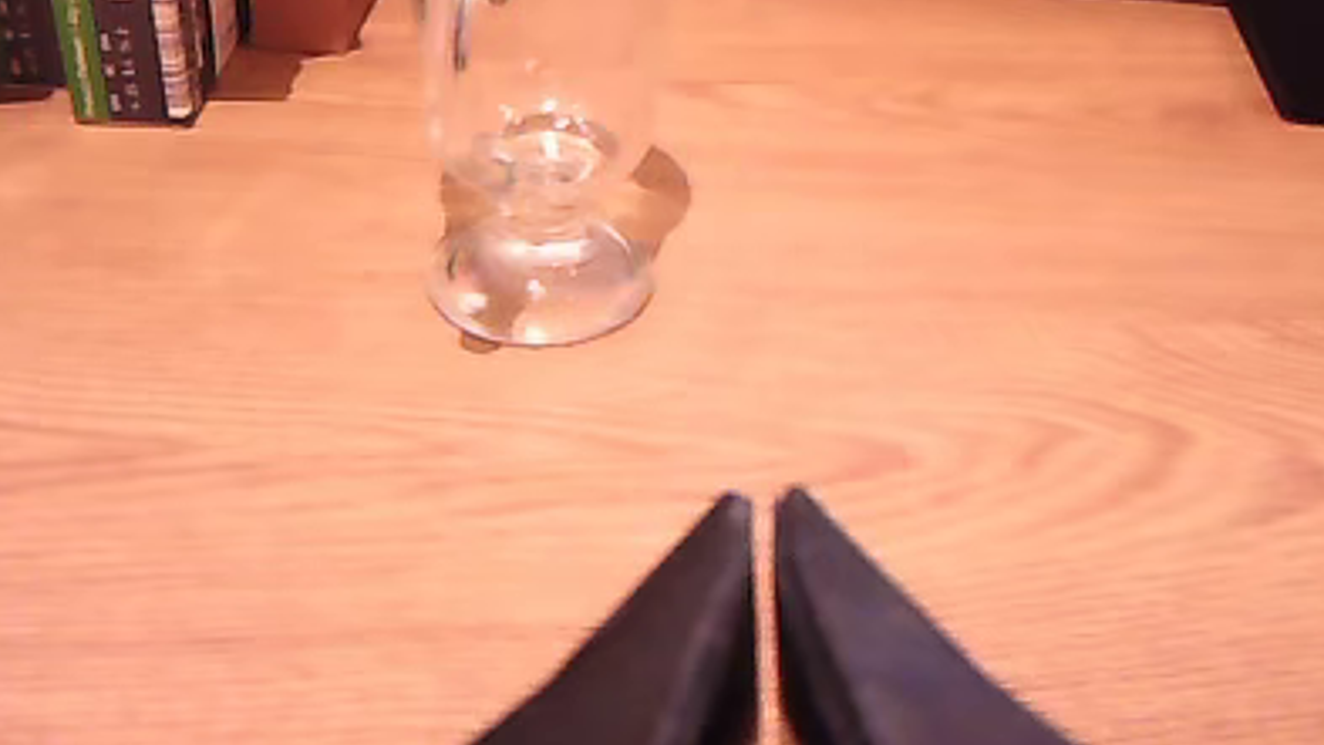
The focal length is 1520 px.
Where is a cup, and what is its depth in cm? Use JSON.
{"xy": [537, 52], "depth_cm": 30.2}
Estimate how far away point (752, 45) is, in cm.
48.4
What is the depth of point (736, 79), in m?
0.463
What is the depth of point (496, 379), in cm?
33.4
